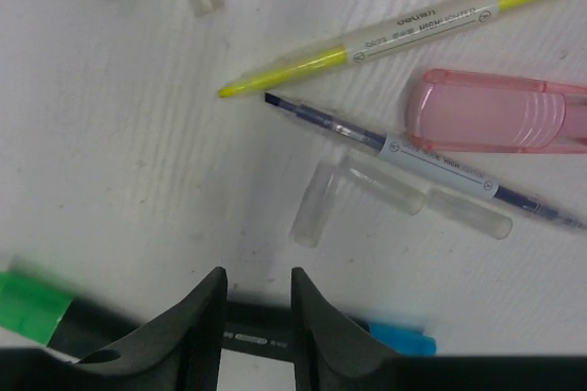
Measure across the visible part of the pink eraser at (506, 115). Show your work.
Actual size ≈ 2.5 cm
Edge pixels: (506, 152), (508, 76)
Size in pixels = √((508 - 506)² + (152 - 76)²) = 76 px
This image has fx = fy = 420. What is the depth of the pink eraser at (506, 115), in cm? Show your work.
Distance = focal length × actual size / size in pixels = 420 × 2.5 / 76 = 13.8 cm
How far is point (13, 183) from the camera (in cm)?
16.3
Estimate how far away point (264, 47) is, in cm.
13.9
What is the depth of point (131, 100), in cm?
14.8
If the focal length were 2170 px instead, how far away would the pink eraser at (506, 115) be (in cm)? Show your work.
Distance = focal length × actual size / size in pixels = 2170 × 2.5 / 76 = 71.4 cm
